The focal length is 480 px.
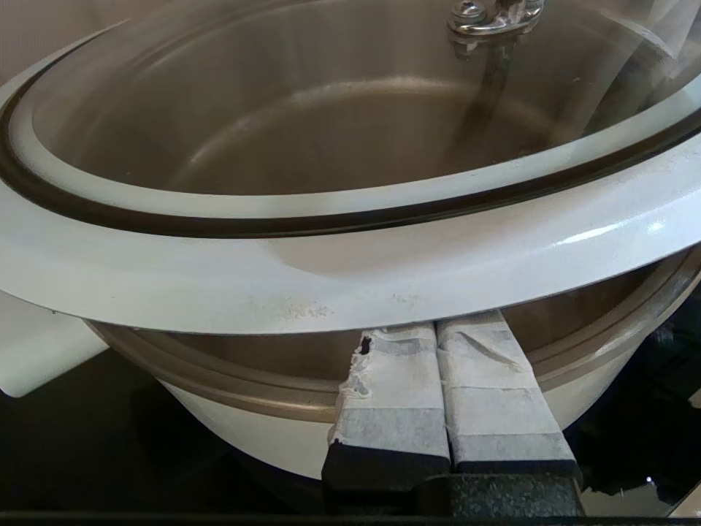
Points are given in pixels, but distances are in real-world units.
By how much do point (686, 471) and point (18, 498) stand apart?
338mm

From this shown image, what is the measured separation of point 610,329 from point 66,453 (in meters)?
0.276

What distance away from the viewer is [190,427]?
26.5 cm

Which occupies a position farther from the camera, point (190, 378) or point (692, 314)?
point (692, 314)

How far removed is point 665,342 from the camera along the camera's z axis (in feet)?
0.880

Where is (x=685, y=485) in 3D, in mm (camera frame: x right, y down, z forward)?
(165, 109, 218)

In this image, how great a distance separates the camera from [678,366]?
0.258 m

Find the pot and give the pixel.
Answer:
[261, 437]

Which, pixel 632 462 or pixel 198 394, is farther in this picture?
pixel 632 462

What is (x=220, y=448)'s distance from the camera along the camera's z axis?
25.4cm

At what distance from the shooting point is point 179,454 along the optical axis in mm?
255

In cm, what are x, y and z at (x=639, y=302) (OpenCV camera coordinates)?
(10.0, 1.4, 15.7)

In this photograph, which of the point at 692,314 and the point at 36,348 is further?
the point at 692,314

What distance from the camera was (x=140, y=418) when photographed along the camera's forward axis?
27.2 cm

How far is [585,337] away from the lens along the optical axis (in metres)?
0.151

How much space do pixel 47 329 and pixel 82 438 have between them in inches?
4.04

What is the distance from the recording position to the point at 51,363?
19.7 cm

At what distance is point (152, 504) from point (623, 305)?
23.5cm
